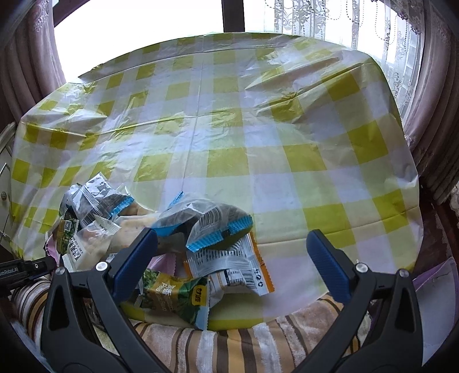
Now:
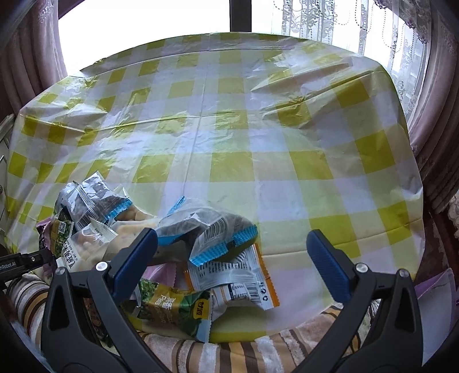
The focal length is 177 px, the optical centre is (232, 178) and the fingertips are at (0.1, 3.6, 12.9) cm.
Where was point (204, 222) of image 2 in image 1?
[199, 211]
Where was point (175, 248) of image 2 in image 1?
[174, 240]
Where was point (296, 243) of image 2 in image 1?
[291, 232]
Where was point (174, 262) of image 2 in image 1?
[173, 252]
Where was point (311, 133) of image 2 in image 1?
[304, 127]
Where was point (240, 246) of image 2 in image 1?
[235, 234]
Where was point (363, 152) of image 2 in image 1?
[356, 143]
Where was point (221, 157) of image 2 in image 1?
[217, 153]
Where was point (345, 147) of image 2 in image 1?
[338, 139]
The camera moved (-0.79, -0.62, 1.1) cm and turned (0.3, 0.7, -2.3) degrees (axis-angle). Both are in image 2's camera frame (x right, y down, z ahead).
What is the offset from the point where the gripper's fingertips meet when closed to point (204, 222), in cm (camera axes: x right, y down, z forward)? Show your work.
Match in image 1: (199, 211)
Lens distortion: too large to triangulate
Depth ≈ 12.0 cm
Right of the camera ≈ -2.0 cm
Down from the camera ≈ 3.1 cm
From the fingertips = (right, down, depth) − fingertips = (-2.0, 3.1, 12.0) − (0.1, 3.6, 12.9) = (-2.1, -0.5, -0.9) cm
Would closing now pinch that exact spot? maybe
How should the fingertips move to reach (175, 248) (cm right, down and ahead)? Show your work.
Match in image 1: (174, 240)
Lens distortion: too large to triangulate
Depth ≈ 15.2 cm
Right of the camera ≈ -5.4 cm
Down from the camera ≈ 6.6 cm
From the fingertips = (right, down, depth) − fingertips = (-5.4, 6.6, 15.2) − (0.1, 3.6, 12.9) = (-5.5, 3.0, 2.3) cm
Would closing now pinch that exact spot? no
